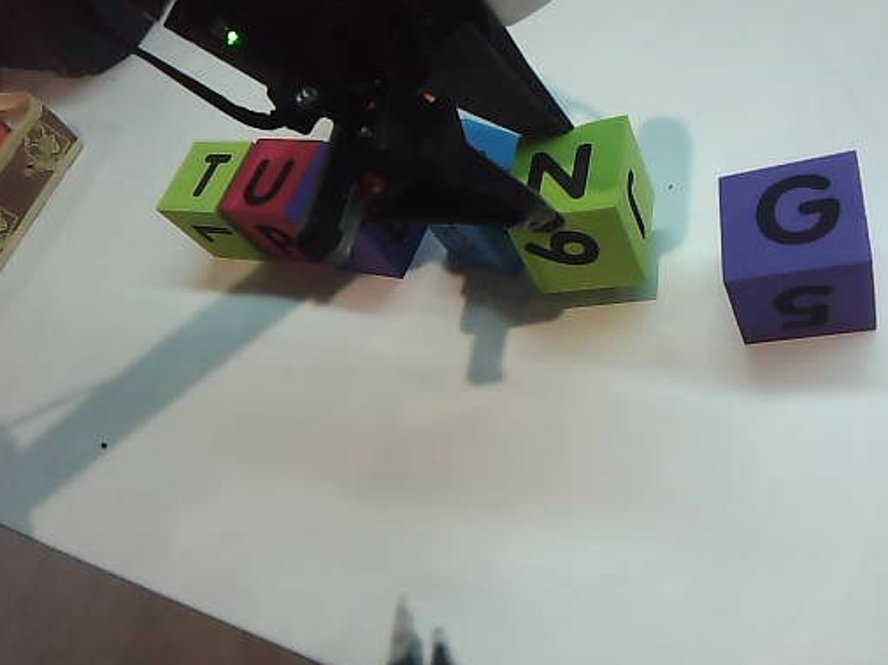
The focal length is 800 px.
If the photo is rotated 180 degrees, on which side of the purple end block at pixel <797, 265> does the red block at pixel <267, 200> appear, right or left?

right

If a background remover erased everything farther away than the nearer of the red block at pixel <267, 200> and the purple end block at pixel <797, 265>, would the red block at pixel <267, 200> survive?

no

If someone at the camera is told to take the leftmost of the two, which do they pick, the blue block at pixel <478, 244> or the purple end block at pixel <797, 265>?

the blue block

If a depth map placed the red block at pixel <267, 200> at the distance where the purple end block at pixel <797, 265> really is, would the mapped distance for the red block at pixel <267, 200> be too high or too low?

too low

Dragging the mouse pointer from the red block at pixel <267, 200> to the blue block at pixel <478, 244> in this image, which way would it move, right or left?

right

